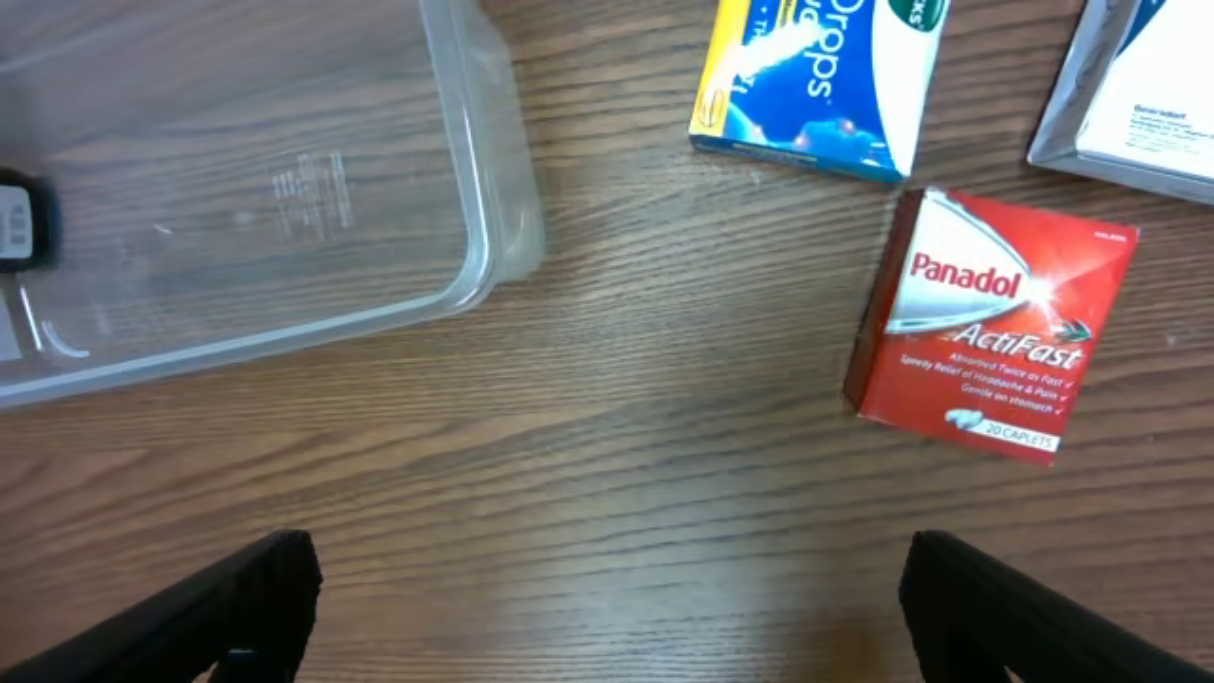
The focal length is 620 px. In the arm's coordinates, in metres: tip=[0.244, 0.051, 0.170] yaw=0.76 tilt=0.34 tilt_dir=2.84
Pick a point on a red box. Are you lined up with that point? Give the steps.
Red box: at (1000, 276)
Going straight down, the gripper lands at: (672, 364)
Error right in the image ≈ 0.115 m
Error up in the image ≈ 0.041 m
Image right, in the arm's axes = (cos(yaw), sin(yaw)) = (cos(0.76), sin(0.76)) = (0.725, 0.689)
Image up, in the arm's axes = (-sin(yaw), cos(yaw)) = (-0.689, 0.725)
Move = error right × image right + error up × image up = 0.115 × (0.725, 0.689) + 0.041 × (-0.689, 0.725) = (0.055, 0.109) m
Target = tip + move = (0.244, 0.051) + (0.055, 0.109) = (0.299, 0.160) m
Length of the move = √(0.055² + 0.109²) = 0.122 m
Lined up (within 0.02 m)? 0.122 ≥ 0.02, so no
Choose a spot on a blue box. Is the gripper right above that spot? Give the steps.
Blue box: at (820, 65)
Going straight down, the gripper lands at: (672, 364)
Error right in the image ≈ 0.051 m
Error up in the image ≈ 0.114 m
Image right, in the arm's axes = (cos(yaw), sin(yaw)) = (cos(0.76), sin(0.76)) = (0.725, 0.689)
Image up, in the arm's axes = (-sin(yaw), cos(yaw)) = (-0.689, 0.725)
Move = error right × image right + error up × image up = 0.051 × (0.725, 0.689) + 0.114 × (-0.689, 0.725) = (-0.042, 0.118) m
Target = tip + move = (0.244, 0.051) + (-0.042, 0.118) = (0.202, 0.169) m
Length of the move = √((-0.042)² + 0.118²) = 0.125 m
Lined up (within 0.02 m)? 0.125 ≥ 0.02, so no
